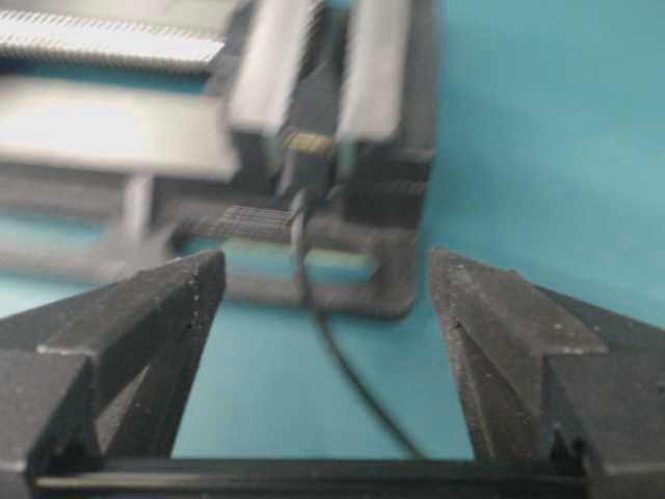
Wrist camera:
Q1. Please compare pixel x=209, y=425 and pixel x=483, y=138 and say which is nearer to the camera.
A1. pixel x=209, y=425

Q2. What distance is the small brassy-gold glint from the camera at in cm?
A2. 21.8 cm

Q3. Pixel x=553, y=57 from pixel x=557, y=263, distance in cm?
A3. 13.6 cm

